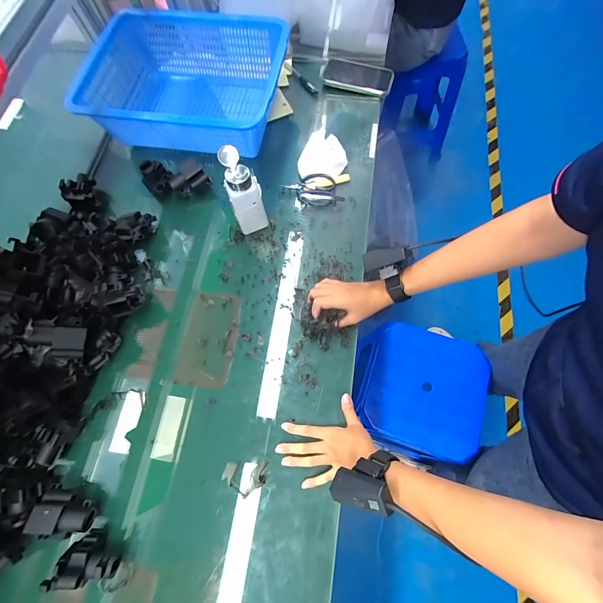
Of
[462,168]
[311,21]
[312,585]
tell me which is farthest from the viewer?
[462,168]

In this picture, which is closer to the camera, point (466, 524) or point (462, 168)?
point (466, 524)

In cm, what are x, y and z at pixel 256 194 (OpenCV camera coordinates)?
(-7.5, -18.1, 52.0)

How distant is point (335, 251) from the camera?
582 millimetres

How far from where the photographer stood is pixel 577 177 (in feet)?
0.827

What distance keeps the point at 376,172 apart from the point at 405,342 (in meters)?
0.611

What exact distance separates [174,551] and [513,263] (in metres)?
1.114

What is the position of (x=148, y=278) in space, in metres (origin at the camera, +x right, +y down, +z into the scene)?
(-0.285, -0.041, 0.574)

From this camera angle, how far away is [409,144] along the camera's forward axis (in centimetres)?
142.1

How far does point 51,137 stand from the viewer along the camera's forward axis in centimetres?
113.1

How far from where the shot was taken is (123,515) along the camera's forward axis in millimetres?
468

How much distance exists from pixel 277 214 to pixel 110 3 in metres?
0.785

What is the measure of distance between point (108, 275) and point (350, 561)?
1.287 meters

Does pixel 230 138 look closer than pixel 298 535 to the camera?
No

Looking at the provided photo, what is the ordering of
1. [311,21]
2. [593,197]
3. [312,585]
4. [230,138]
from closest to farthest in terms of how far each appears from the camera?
[593,197], [312,585], [230,138], [311,21]

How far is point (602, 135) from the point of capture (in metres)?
1.656

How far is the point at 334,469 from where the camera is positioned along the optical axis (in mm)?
433

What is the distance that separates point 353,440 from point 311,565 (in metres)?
0.185

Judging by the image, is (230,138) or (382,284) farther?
(230,138)

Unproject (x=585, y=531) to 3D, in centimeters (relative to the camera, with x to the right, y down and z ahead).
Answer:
(20.9, 16.9, 20.7)

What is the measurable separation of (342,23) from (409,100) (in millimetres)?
1178

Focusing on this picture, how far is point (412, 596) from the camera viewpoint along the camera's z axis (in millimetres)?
1019

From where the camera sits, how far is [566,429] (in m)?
0.320
